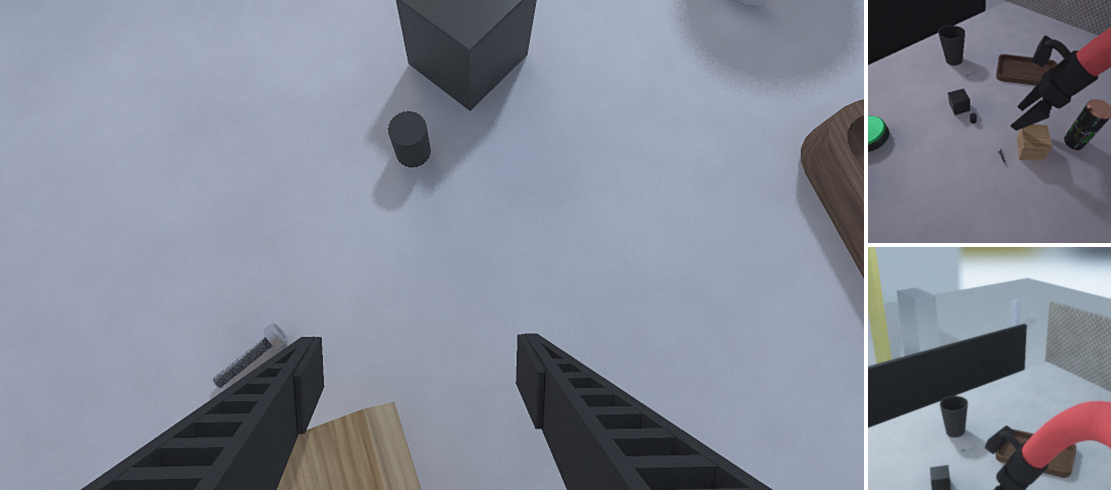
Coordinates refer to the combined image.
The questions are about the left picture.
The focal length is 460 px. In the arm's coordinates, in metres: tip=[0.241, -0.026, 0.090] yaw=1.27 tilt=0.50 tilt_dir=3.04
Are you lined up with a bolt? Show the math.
Bolt: at (252, 354)
Spot straight below the gripper: (434, 367)
Offset right in the image ≈ -0.082 m
Offset up in the image ≈ 0.007 m
Image right, in the arm's axes = (cos(yaw), sin(yaw)) = (cos(1.27), sin(1.27)) = (0.296, 0.955)
Image up, in the arm's axes = (-sin(yaw), cos(yaw)) = (-0.955, 0.296)
Move = offset right × image right + offset up × image up = -0.082 × (0.296, 0.955) + 0.007 × (-0.955, 0.296) = (-0.031, -0.076) m
Target = tip + move = (0.241, -0.026) + (-0.031, -0.076) = (0.210, -0.102) m
Length of the move = √((-0.031)² + (-0.076)²) = 0.082 m
Lined up (within 0.02 m)? 0.082 ≥ 0.02, so no
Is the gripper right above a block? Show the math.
Block: at (466, 42)
Spot straight below the gripper: (434, 367)
Offset right in the image ≈ 0.020 m
Offset up in the image ≈ 0.135 m
Image right, in the arm's axes = (cos(yaw), sin(yaw)) = (cos(1.27), sin(1.27)) = (0.296, 0.955)
Image up, in the arm's axes = (-sin(yaw), cos(yaw)) = (-0.955, 0.296)
Move = offset right × image right + offset up × image up = 0.020 × (0.296, 0.955) + 0.135 × (-0.955, 0.296) = (-0.123, 0.059) m
Target = tip + move = (0.241, -0.026) + (-0.123, 0.059) = (0.118, 0.033) m
Length of the move = √((-0.123)² + 0.059²) = 0.136 m
Lined up (within 0.02 m)? 0.136 ≥ 0.02, so no
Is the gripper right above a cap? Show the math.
Cap: at (410, 138)
Spot straight below the gripper: (434, 367)
Offset right in the image ≈ -0.008 m
Offset up in the image ≈ 0.102 m
Image right, in the arm's axes = (cos(yaw), sin(yaw)) = (cos(1.27), sin(1.27)) = (0.296, 0.955)
Image up, in the arm's axes = (-sin(yaw), cos(yaw)) = (-0.955, 0.296)
Move = offset right × image right + offset up × image up = -0.008 × (0.296, 0.955) + 0.102 × (-0.955, 0.296) = (-0.100, 0.023) m
Target = tip + move = (0.241, -0.026) + (-0.100, 0.023) = (0.141, -0.003) m
Length of the move = √((-0.100)² + 0.023²) = 0.103 m
Lined up (within 0.02 m)? 0.103 ≥ 0.02, so no
